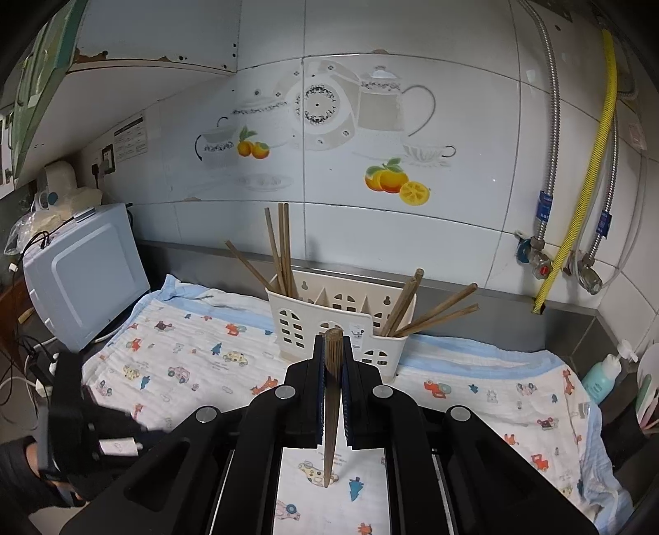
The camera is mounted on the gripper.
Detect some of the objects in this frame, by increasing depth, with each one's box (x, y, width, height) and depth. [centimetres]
metal valve: [515, 232, 37, 47], 30.9 cm
white plastic basket: [267, 271, 149, 110], 37.7 cm
white cloth: [83, 276, 545, 259], 41.2 cm

